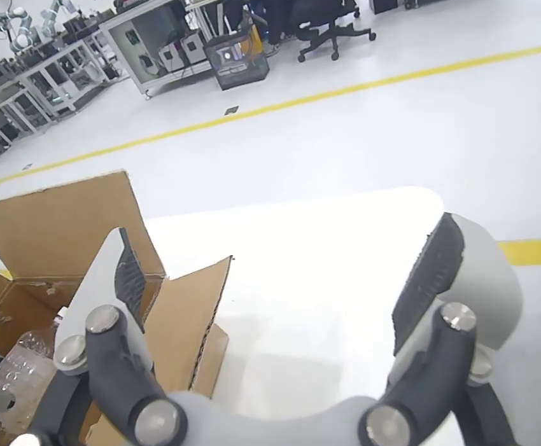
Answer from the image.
Determine whether the spot at x=310, y=79 is positioned at a distance of less than 560 centimetres from the camera. (yes/no)
=> Yes
Determine whether the spot at x=454, y=149 is positioned at a distance of less than 300 centimetres from the camera. (yes/no)
=> Yes
Determine whether the spot at x=359, y=100 is positioned at a distance of less than 100 centimetres from the camera. (yes/no)
=> No
Determine whether the spot at x=396, y=44 is positioned at a distance of less than 500 centimetres from the camera. (yes/no)
=> Yes
Determine whether the spot at x=527, y=105 is positioned at a distance of less than 100 centimetres from the camera. (yes/no)
=> No
Determine whether the spot at x=293, y=204 is positioned at a distance of less than 32 centimetres from the camera. (yes/no)
=> No
